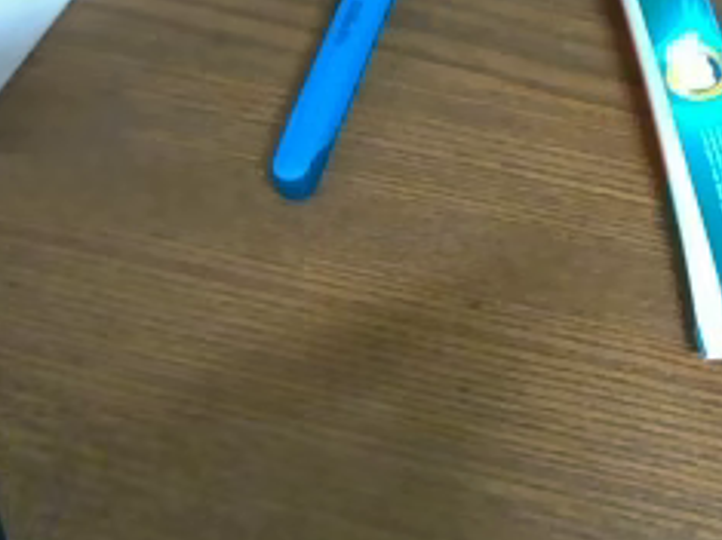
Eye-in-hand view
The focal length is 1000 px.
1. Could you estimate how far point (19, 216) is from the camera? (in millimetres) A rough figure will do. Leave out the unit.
240
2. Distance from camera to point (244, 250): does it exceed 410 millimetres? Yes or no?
no
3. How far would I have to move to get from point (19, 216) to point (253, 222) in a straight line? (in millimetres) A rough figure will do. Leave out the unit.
53
